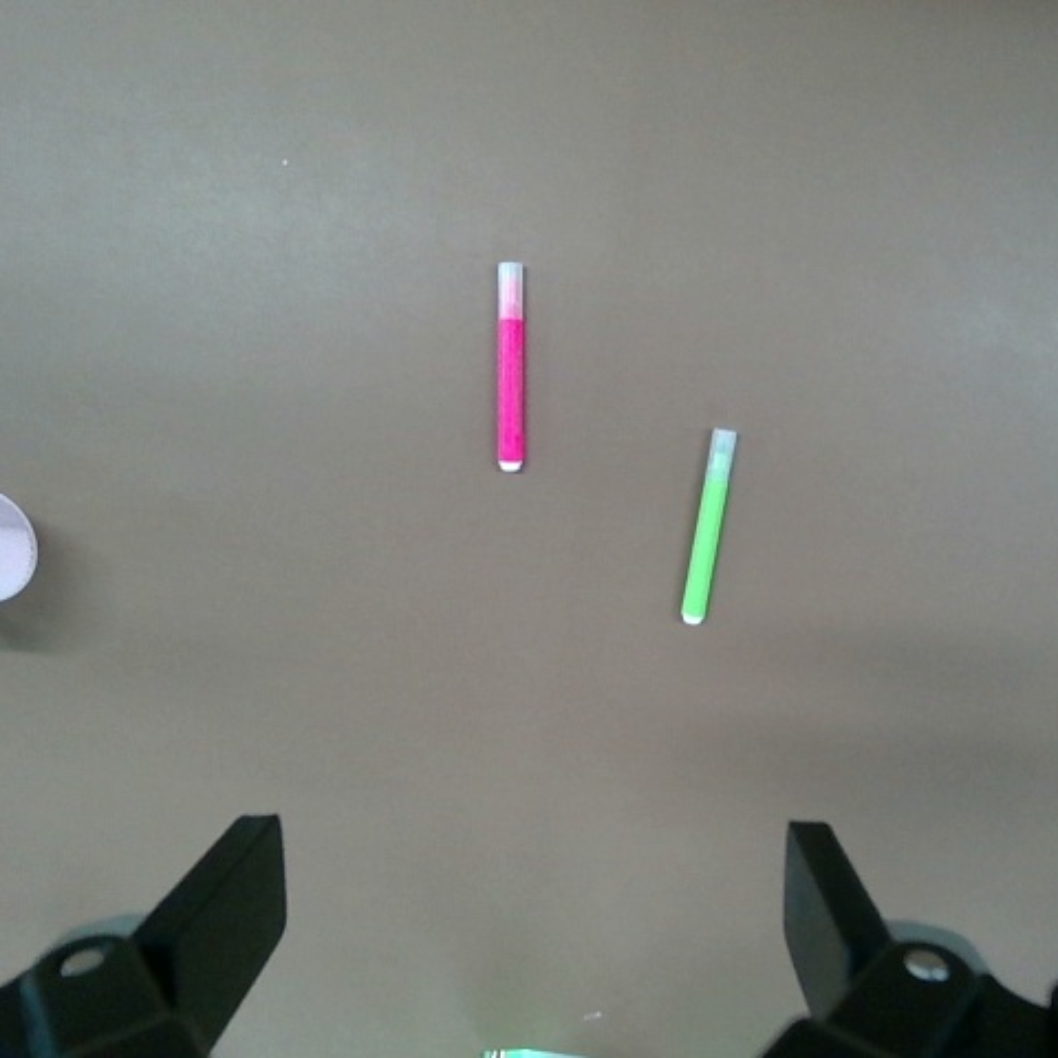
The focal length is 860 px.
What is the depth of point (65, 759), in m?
0.610
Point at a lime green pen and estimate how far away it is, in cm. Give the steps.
Position in the image: (706, 527)
Endpoints: (691, 625), (725, 431)
Size in pixels = √((725 − 691)² + (625 − 431)²) = 197 px
Physical size ≈ 13.1 cm
Distance from the camera = focal length × physical size / size in pixels = 860 × 13.1 / 197 = 57.2 cm
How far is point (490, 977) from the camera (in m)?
0.635
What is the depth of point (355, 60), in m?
0.528
